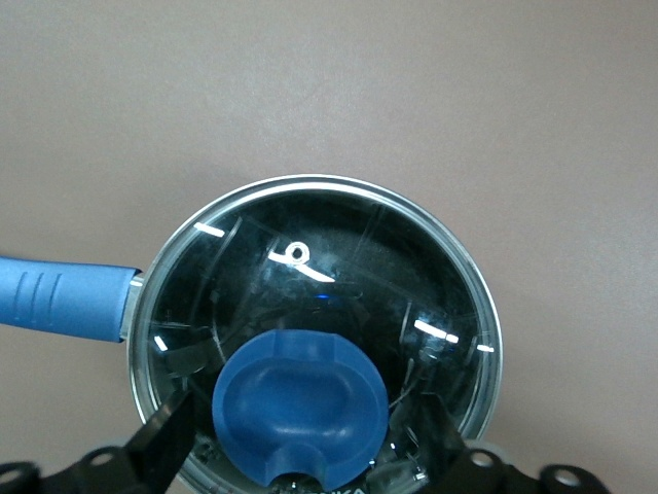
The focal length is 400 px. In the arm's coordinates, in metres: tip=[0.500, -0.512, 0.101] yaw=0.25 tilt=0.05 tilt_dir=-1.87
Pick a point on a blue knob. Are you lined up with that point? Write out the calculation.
Blue knob: at (299, 404)
Spot straight below the gripper: (307, 402)
Offset right in the image ≈ -0.001 m
Offset up in the image ≈ 0.013 m
Image right, in the arm's axes = (cos(yaw), sin(yaw)) = (cos(0.25), sin(0.25)) = (0.969, 0.247)
Image up, in the arm's axes = (-sin(yaw), cos(yaw)) = (-0.247, 0.969)
Move = offset right × image right + offset up × image up = -0.001 × (0.969, 0.247) + 0.013 × (-0.247, 0.969) = (-0.004, 0.012) m
Goal = tip + move = (0.500, -0.512) + (-0.004, 0.012) = (0.496, -0.500) m
Distance to move = √((-0.004)² + 0.012²) = 0.013 m
Lined up (within 0.02 m)? 0.013 < 0.02, so yes
